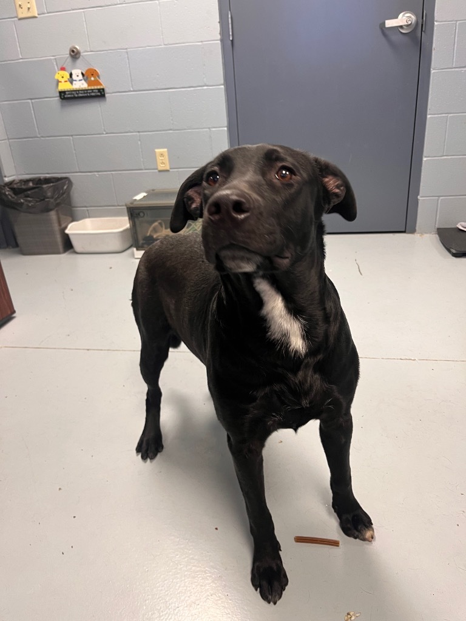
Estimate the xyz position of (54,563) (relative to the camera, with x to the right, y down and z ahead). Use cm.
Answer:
(-46, 64, 114)

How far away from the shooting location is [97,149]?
3.49m

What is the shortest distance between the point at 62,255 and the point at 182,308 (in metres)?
2.54

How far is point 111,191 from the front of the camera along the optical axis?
11.8 ft

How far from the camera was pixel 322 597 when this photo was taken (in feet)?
3.29

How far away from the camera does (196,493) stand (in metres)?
1.31

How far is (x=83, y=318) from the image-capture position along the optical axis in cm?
241

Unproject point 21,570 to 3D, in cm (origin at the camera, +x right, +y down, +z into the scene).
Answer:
(-53, 66, 113)

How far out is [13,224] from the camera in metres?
3.46

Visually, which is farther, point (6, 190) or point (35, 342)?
point (6, 190)

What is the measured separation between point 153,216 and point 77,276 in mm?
667

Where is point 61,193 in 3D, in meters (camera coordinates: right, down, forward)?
(-1.32, -0.90, 3.45)

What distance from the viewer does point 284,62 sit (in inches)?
120

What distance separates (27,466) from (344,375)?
3.55 ft

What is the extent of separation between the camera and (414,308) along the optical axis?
2230mm

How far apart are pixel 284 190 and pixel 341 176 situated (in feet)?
0.67

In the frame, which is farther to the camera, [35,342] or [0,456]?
[35,342]

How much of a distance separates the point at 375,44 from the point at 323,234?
254 cm

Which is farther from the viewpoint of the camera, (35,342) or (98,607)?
(35,342)

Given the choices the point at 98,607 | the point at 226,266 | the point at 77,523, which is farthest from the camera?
the point at 77,523

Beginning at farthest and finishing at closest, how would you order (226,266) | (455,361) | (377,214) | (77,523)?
(377,214), (455,361), (77,523), (226,266)

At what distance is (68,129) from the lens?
3.47m

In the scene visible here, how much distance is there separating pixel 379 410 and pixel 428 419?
156 mm
